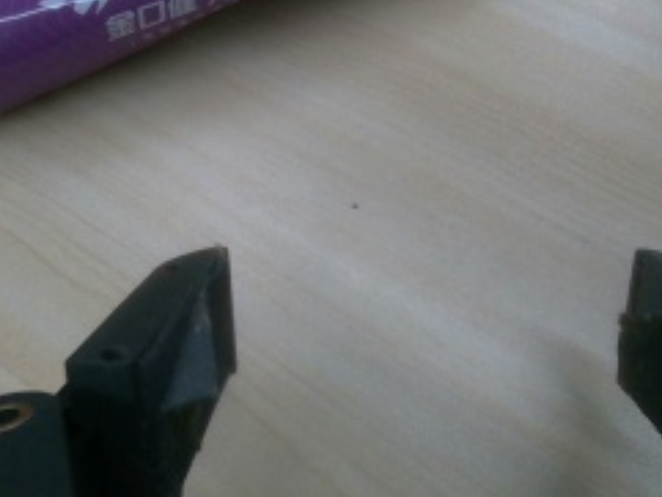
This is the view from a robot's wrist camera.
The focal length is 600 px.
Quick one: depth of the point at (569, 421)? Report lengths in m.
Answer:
0.112
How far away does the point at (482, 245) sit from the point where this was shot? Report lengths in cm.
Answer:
12.9
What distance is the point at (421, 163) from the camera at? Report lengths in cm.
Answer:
13.9
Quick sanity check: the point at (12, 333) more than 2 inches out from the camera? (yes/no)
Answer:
Yes
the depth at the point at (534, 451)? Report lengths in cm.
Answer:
11.1
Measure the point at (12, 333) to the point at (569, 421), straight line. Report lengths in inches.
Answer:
4.6
